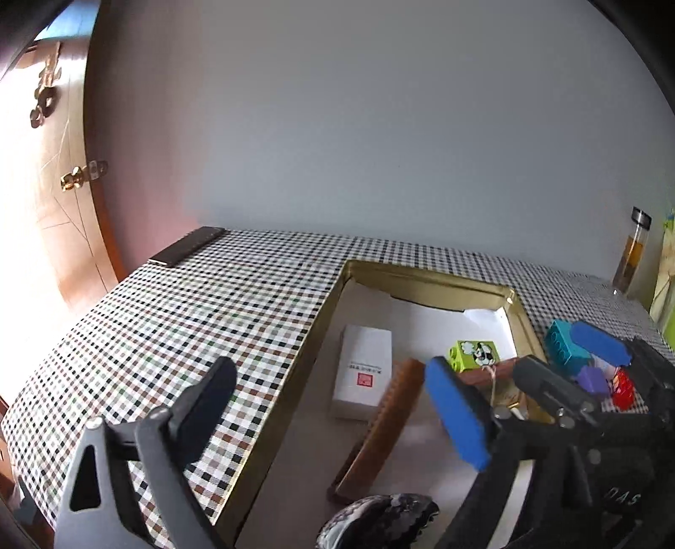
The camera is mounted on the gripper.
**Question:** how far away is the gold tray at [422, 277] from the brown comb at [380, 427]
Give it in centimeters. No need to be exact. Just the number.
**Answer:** 18

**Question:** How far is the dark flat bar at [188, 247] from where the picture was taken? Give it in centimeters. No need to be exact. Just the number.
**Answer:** 42

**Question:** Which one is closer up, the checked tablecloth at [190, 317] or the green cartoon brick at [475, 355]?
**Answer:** green cartoon brick

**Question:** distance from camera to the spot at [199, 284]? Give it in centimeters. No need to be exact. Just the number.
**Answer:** 33

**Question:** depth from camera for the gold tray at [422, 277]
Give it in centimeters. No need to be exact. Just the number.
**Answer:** 26

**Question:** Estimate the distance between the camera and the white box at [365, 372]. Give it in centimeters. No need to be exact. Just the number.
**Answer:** 18

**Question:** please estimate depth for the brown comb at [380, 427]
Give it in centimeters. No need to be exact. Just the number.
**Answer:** 13

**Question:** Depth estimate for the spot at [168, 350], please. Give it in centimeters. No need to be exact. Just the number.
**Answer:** 22

